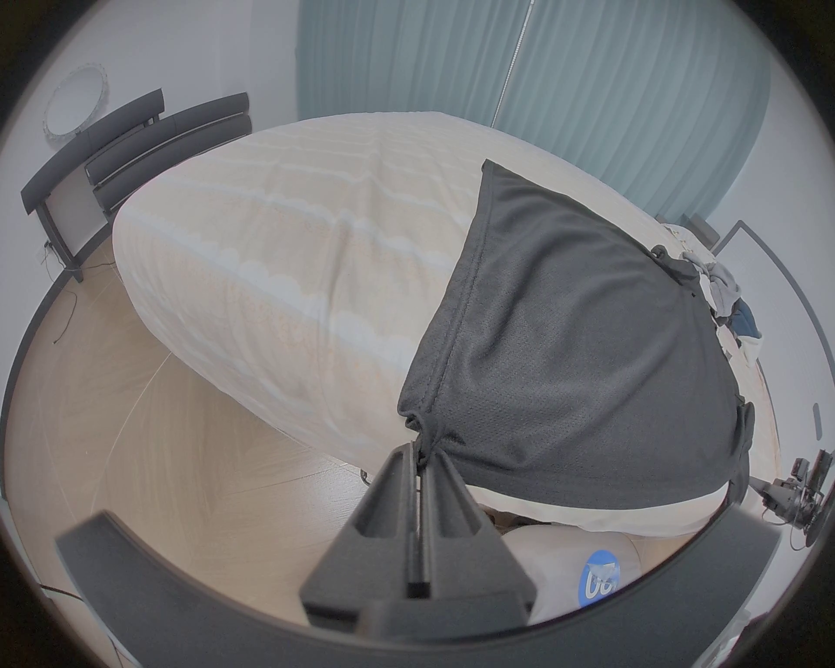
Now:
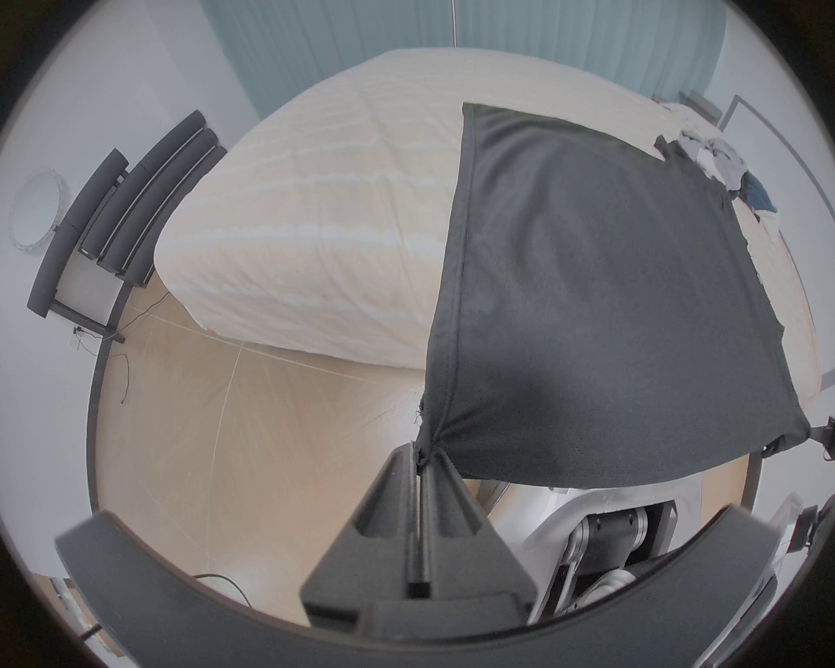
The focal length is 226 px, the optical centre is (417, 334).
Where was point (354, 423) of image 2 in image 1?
[260, 479]
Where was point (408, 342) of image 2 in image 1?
[318, 436]
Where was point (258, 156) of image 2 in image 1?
[250, 155]
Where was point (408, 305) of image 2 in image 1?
[315, 404]
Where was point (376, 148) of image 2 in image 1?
[359, 187]
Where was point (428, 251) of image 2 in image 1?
[355, 344]
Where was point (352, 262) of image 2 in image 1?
[257, 322]
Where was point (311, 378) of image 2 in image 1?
[230, 411]
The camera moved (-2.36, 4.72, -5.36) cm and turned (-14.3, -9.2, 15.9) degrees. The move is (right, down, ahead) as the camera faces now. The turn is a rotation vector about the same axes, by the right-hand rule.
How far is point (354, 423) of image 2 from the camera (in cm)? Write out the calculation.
Match in image 1: (260, 479)
Lens distortion: too large to triangulate
Estimated depth ≈ 54.4 cm
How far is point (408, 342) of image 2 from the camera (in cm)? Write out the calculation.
Match in image 1: (318, 436)
Lens distortion: too large to triangulate
Estimated depth ≈ 25.6 cm
